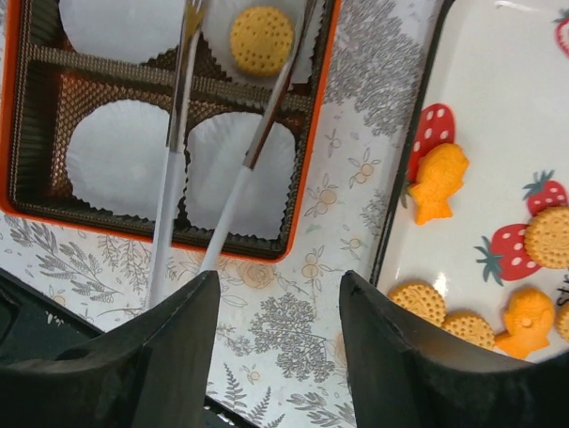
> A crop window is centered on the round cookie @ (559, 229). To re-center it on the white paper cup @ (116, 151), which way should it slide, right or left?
left
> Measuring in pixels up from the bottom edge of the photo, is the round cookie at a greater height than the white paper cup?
no
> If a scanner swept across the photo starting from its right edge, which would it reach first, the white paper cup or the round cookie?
the round cookie
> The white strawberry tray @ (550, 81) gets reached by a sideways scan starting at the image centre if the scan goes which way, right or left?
right
